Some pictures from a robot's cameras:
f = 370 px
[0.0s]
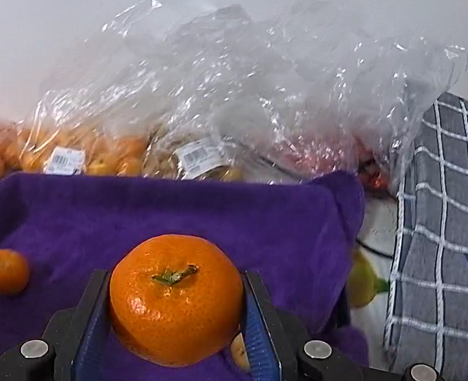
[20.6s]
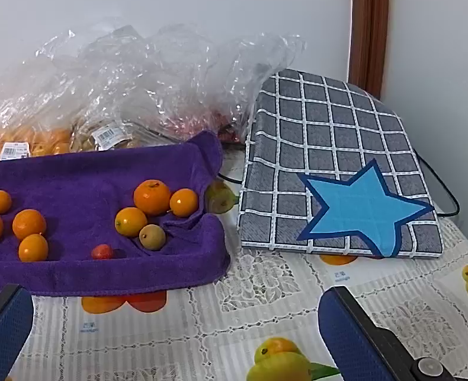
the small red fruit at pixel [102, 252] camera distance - 13.6 in
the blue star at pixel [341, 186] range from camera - 17.2 in
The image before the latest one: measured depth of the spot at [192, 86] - 15.8 in
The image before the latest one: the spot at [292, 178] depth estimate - 14.1 in
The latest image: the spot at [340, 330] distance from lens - 4.0 in
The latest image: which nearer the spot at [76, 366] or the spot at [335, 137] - The spot at [76, 366]
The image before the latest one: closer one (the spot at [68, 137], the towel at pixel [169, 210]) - The towel at pixel [169, 210]
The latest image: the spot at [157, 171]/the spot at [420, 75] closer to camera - The spot at [157, 171]
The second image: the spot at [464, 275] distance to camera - 13.6 in
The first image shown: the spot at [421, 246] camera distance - 10.4 in
